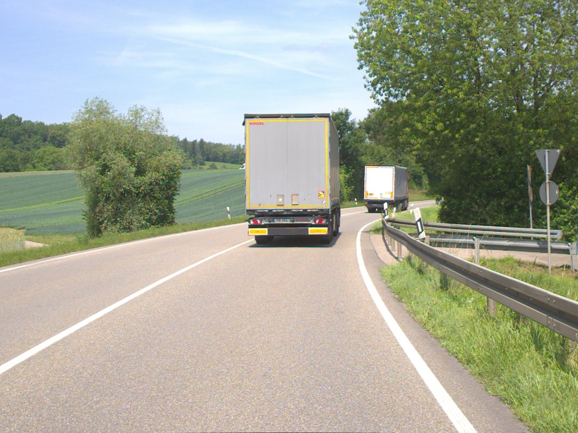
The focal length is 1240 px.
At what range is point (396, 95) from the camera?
5280 centimetres

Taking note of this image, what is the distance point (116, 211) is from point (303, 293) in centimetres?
5711

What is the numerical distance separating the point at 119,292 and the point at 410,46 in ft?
101

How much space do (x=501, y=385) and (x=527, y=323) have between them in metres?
1.94

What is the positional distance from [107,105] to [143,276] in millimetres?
55760

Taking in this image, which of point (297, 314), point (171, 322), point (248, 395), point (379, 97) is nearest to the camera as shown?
point (248, 395)

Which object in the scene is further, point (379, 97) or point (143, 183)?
point (143, 183)

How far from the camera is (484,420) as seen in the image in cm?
862

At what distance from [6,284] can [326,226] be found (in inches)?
623

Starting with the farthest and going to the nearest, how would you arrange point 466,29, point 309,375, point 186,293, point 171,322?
1. point 466,29
2. point 186,293
3. point 171,322
4. point 309,375

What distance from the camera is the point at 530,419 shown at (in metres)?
8.48

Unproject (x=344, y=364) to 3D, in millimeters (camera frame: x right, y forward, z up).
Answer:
(517, 11459, -1361)

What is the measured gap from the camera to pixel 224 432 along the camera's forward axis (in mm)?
8046

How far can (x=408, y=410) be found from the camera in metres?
8.96

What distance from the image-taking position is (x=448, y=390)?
9983 mm

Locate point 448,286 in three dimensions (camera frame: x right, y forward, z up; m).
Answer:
(2.34, 18.21, -1.03)

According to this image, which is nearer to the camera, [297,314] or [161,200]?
[297,314]

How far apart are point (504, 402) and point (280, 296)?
991 centimetres

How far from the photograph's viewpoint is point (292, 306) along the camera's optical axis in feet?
56.9

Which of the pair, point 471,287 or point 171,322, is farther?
point 471,287

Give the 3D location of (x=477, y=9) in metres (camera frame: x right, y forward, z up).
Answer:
(7.38, 48.50, 8.05)

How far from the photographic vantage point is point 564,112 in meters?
47.2

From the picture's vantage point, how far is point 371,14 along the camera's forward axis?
4991 cm
